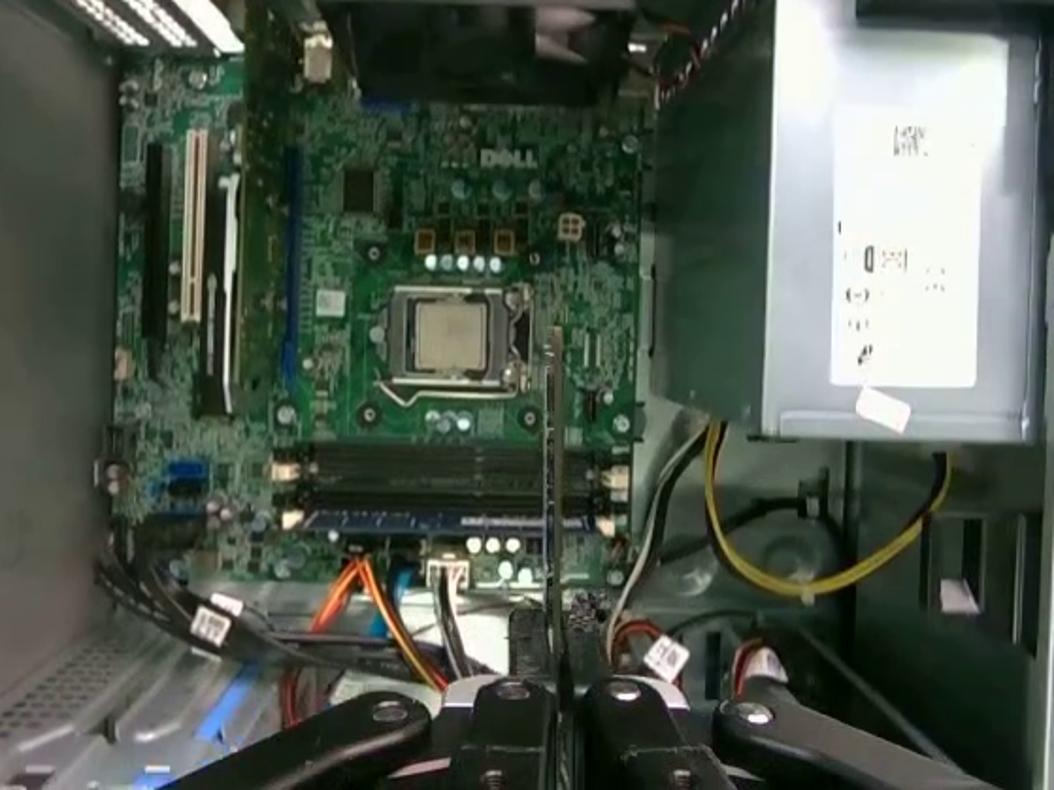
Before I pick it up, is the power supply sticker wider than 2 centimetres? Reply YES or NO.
YES
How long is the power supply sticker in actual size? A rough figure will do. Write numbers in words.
eight centimetres
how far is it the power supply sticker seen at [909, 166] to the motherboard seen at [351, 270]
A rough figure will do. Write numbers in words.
twenty-three centimetres
